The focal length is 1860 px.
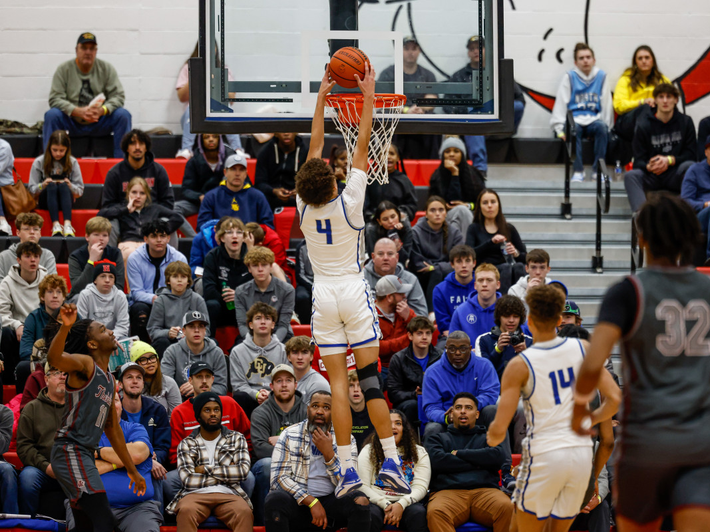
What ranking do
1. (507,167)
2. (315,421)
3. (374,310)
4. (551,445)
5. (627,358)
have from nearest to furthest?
(627,358)
(551,445)
(374,310)
(315,421)
(507,167)

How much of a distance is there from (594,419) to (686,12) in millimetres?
19952

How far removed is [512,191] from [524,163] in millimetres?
1069

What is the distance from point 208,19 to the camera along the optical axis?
15.5 m

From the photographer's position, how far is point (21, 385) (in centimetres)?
1785

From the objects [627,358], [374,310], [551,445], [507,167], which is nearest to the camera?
[627,358]

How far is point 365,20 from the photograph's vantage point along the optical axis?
16609 millimetres

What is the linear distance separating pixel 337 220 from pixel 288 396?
171 inches

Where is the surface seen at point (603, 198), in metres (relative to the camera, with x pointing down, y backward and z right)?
(-0.92, -25.28, 3.37)

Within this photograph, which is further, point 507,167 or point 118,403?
point 507,167

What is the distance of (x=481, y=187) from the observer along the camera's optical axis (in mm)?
23342

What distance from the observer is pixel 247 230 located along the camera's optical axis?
2024cm

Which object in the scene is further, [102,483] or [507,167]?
[507,167]

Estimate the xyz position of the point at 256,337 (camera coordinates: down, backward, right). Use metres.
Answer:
(0.70, -18.11, -0.96)

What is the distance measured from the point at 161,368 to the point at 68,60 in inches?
425

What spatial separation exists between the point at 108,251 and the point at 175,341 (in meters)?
1.68

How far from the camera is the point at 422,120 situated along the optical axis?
15.3 m

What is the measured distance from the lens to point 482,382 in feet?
55.6

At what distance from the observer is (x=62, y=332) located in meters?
12.1

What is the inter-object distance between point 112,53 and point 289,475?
1420 centimetres

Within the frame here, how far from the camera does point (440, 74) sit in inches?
625

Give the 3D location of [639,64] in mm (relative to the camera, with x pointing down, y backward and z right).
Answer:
(-2930, -27028, 4132)

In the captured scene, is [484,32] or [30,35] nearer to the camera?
[484,32]
